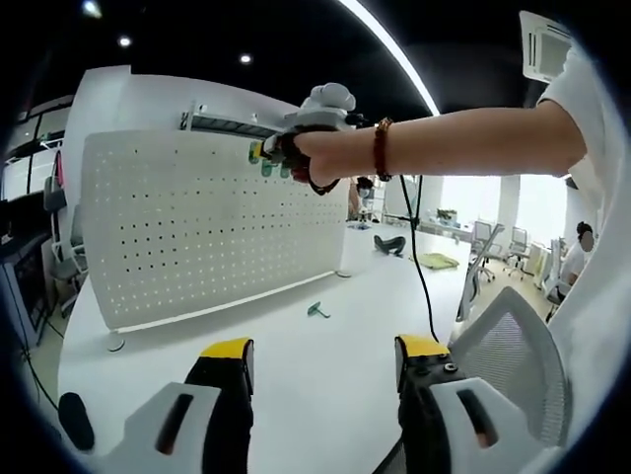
**Question:** The white counter at (x=325, y=365) to the surface at (x=486, y=247), how far (cm)?
**Answer:** 109.4

**Question:** am i right that the surface at (x=259, y=128) is further from camera than the white counter at (x=325, y=365)
**Answer:** Yep.

**Question:** How far are the surface at (x=352, y=164) and the surface at (x=442, y=321) from each other (cm)?
**Answer:** 45.9

**Question:** What's the range from the camera to the surface at (x=442, y=321) (cm)?
**Answer:** 43.5

**Question:** The surface at (x=188, y=192) vs the surface at (x=352, y=164), which is nearer the lens?
**Answer:** surface at (x=352, y=164)

**Question:** For this image, determine the depth of the surface at (x=363, y=149). Answer in cm.
**Answer:** 18.1

**Question:** 200 centimeters: is the surface at (x=486, y=247) farther than that from the camera?
**Answer:** Nope.

